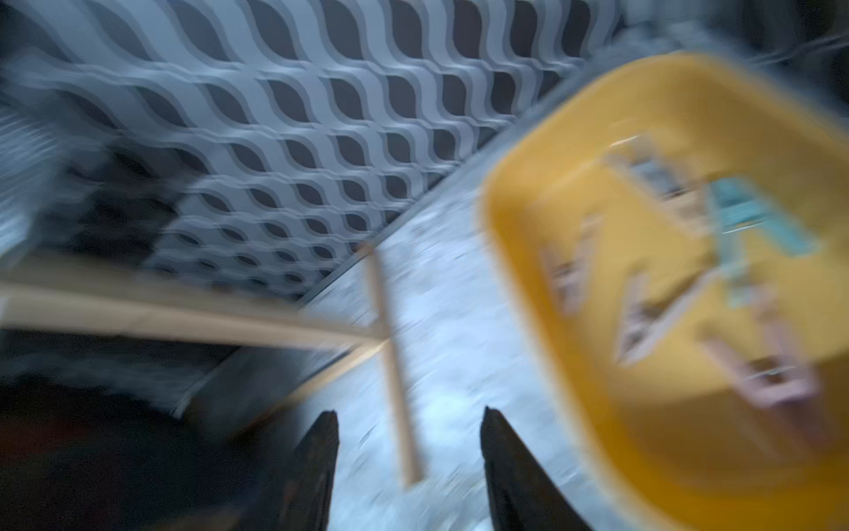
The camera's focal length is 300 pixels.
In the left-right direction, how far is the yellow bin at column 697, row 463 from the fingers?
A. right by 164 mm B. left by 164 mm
A

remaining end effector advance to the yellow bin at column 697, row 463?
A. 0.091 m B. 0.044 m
B

